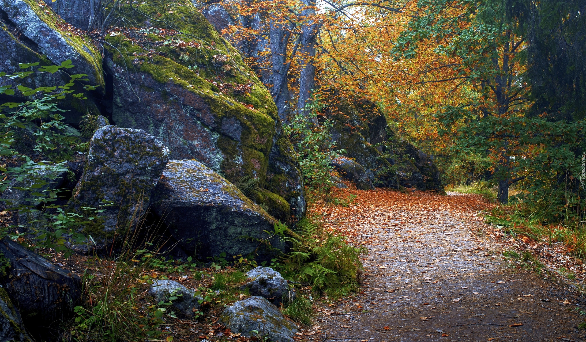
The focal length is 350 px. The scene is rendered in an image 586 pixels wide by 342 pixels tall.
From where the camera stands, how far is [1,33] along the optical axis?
5434mm

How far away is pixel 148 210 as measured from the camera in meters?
4.38

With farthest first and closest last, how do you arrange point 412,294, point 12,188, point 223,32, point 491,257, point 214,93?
point 223,32 → point 214,93 → point 491,257 → point 412,294 → point 12,188

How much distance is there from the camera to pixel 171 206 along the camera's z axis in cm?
462

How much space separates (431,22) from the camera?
393 inches

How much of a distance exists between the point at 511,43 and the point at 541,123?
6752 mm

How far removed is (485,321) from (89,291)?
3.92 metres

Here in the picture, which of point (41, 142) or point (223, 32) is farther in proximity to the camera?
point (223, 32)

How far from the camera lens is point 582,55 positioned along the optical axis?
23.7ft

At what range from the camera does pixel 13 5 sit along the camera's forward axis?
5738mm

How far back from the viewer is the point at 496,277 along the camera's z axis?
4980 mm

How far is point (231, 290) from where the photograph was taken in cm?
398

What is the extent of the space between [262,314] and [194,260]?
1.59 metres

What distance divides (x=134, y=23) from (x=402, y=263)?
7390 mm

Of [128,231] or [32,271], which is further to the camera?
[128,231]

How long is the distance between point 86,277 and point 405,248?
532 centimetres

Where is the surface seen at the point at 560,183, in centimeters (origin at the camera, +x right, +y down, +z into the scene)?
(572, 26, 748)

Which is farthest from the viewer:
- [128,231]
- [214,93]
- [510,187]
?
[510,187]

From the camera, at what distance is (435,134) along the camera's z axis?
1520 cm

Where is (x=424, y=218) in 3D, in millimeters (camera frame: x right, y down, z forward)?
(3423, 1220, 9086)

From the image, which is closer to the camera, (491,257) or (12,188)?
(12,188)

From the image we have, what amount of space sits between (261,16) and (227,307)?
14.3 m

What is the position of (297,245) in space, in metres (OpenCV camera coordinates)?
(0.07, 1.11, 5.22)
